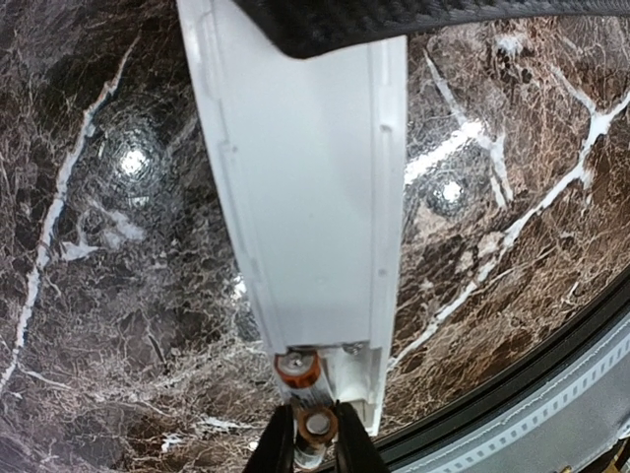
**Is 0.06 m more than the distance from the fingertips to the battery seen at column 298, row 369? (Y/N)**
Y

